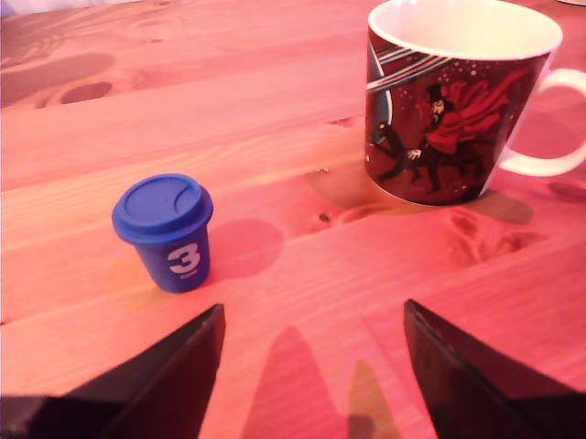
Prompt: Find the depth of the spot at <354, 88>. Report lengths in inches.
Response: around 12.3 inches

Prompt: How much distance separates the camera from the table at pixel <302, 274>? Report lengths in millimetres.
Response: around 180 millimetres

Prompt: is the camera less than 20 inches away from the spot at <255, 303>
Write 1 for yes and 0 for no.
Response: 1

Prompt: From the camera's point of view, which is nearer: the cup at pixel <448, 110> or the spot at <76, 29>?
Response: the cup at pixel <448, 110>

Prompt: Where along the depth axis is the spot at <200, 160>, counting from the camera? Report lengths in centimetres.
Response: around 24.5 centimetres

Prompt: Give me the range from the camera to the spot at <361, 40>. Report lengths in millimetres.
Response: around 383 millimetres

